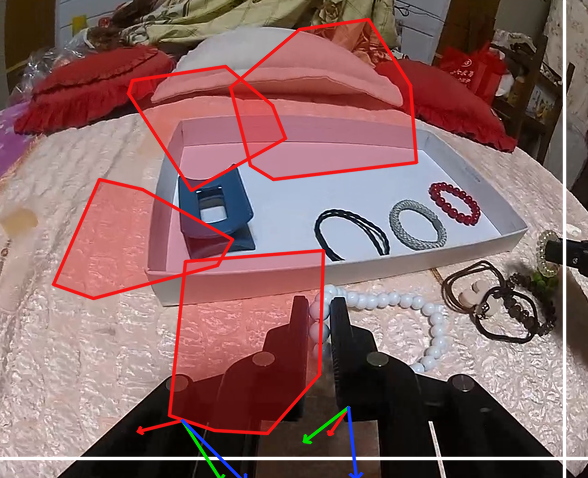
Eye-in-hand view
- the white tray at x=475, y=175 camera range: 29 centimetres.
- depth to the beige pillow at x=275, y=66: 39 centimetres.
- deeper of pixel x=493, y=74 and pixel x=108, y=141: Pixel x=493, y=74.
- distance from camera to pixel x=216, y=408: 6 centimetres.
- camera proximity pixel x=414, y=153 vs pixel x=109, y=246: Pixel x=109, y=246.
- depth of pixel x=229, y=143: 30 centimetres.
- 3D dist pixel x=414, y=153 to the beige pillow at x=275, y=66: 26 centimetres.
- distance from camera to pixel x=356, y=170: 29 centimetres.
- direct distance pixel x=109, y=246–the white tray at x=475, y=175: 39 centimetres.
